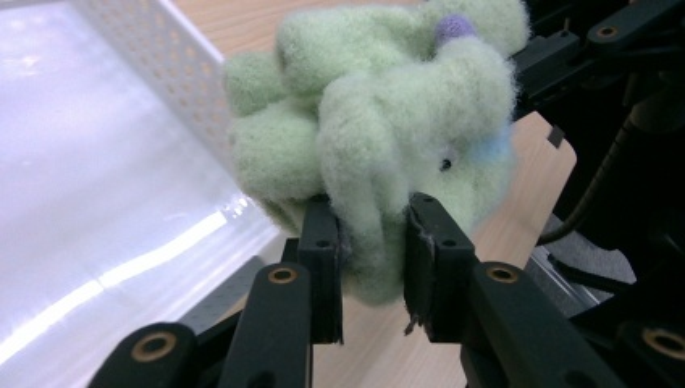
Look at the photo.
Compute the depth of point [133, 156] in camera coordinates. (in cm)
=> Roughly 24.7 centimeters.
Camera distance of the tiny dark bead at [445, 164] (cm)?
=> 9.9 centimeters or so.
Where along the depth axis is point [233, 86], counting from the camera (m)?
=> I'd say 0.102 meters.
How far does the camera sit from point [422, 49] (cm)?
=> 10.1 centimeters.
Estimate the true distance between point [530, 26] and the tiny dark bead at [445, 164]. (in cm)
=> Best guess: 9.5 centimeters.
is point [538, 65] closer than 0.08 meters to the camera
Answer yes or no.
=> No.
